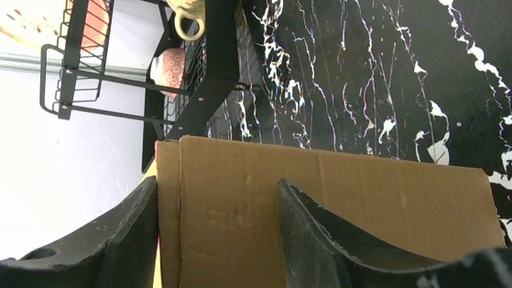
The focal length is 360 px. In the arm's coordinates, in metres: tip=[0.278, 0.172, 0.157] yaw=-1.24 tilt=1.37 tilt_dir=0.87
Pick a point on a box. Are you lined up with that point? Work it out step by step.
Box: pixel (430, 210)
Where the gripper would land if lowered vertically: (222, 188)
Gap right in the picture ~ 0.013 m
Gap up in the picture ~ -0.012 m
Picture right, in the arm's axes = (cos(yaw), sin(yaw)) = (cos(-1.24), sin(-1.24)) = (0.325, -0.946)
Picture up, in the arm's axes = (-sin(yaw), cos(yaw)) = (0.946, 0.325)
Move = gap right * picture right + gap up * picture up = 0.013 * (0.325, -0.946) + (-0.012) * (0.946, 0.325) = (-0.007, -0.016) m
New position = tip + move = (0.278, 0.172) + (-0.007, -0.016) = (0.271, 0.156) m
Length of the move = sqrt((-0.007)**2 + (-0.016)**2) = 0.017 m
Lined up (within 0.02 m)? 0.017 < 0.02, so yes
